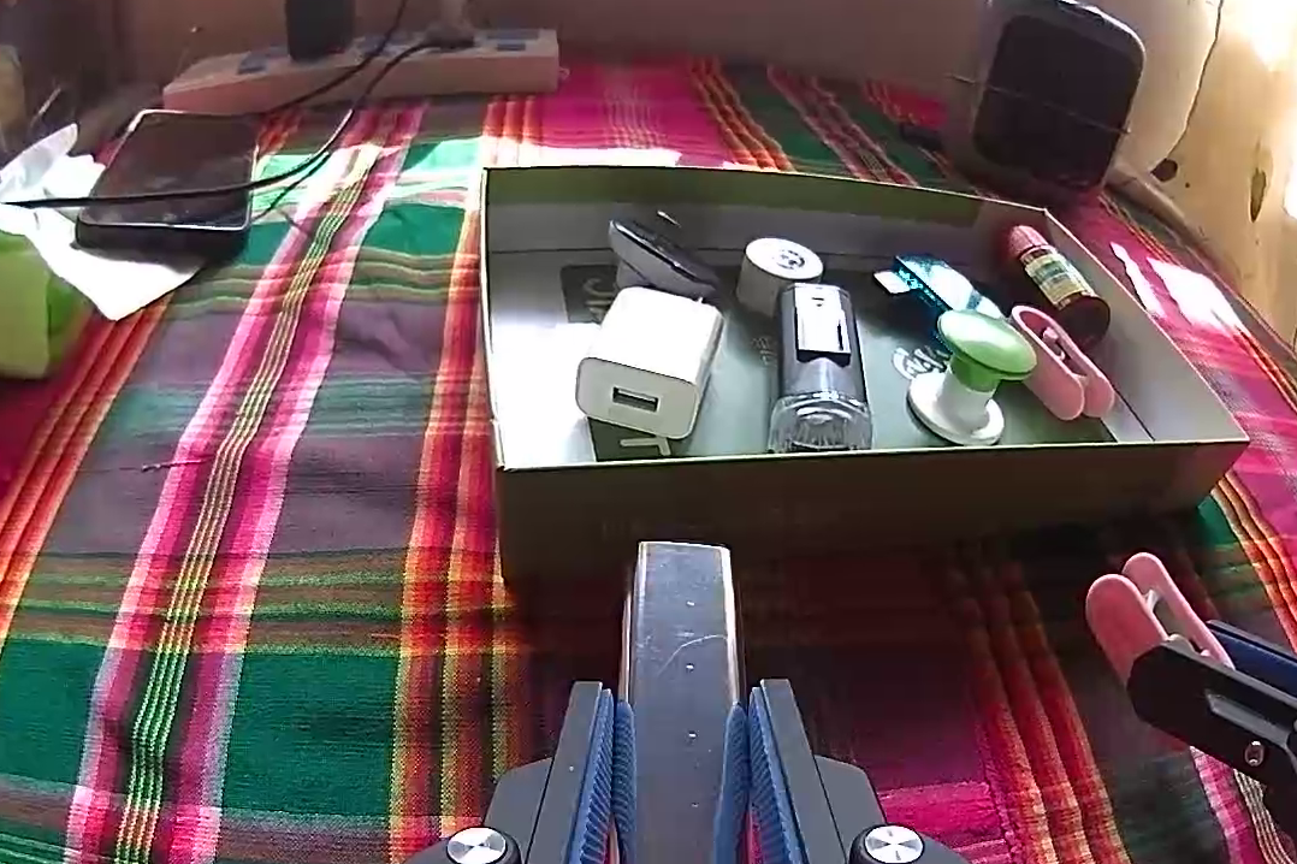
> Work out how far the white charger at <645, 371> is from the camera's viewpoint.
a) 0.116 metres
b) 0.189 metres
b
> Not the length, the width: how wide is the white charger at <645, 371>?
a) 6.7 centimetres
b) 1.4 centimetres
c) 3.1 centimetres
c
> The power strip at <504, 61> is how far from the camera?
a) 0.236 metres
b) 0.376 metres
b
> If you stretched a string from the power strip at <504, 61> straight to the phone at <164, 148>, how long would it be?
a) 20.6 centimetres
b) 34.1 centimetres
a
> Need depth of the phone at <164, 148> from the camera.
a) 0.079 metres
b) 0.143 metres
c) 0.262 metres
c
